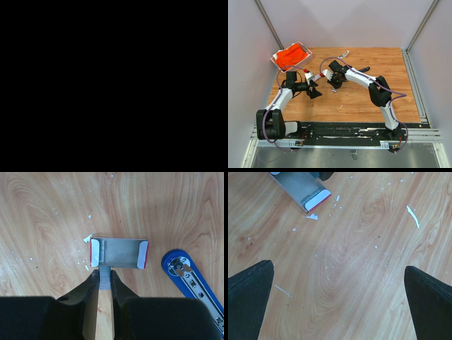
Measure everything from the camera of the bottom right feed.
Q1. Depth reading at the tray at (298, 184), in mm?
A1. 278 millimeters.

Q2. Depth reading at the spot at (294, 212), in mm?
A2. 272 millimeters.

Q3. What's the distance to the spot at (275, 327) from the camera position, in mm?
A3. 242 millimeters.

